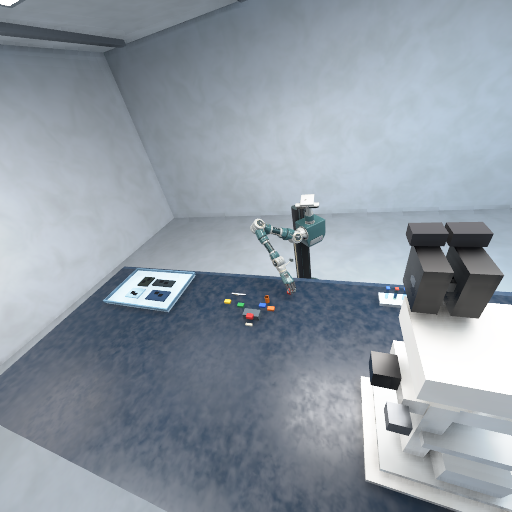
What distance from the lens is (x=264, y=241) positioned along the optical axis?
67.15 inches

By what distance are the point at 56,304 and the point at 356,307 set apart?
394.6 centimetres

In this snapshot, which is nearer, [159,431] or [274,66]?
[159,431]

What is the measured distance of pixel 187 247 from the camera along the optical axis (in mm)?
4236

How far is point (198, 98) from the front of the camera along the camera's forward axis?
12.357 feet

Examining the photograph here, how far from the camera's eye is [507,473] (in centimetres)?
72.7

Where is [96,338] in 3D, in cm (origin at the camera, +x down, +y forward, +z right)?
(63.4, 175.7, -122.6)

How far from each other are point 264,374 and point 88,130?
441.7 centimetres

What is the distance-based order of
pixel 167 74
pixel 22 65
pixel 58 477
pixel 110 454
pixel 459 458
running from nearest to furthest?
pixel 459 458
pixel 110 454
pixel 58 477
pixel 22 65
pixel 167 74

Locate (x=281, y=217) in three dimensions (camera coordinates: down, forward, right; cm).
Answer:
(-76.2, 452.2, 50.4)

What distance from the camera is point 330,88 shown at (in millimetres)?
3191

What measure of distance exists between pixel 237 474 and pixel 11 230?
3.651 meters

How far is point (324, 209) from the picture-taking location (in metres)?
4.278

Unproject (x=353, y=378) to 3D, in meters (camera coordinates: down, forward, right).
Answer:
(0.643, 1.200, 0.512)

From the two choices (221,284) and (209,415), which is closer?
(209,415)

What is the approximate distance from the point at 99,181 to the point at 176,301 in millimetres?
3130

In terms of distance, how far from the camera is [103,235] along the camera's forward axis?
3.885 meters

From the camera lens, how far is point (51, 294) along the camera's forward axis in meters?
3.209

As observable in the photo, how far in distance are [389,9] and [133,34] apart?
336.8 cm

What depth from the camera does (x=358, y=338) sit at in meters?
1.373

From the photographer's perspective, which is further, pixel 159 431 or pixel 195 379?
pixel 195 379

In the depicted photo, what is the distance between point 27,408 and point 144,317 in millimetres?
798

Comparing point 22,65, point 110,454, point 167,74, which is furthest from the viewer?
point 167,74
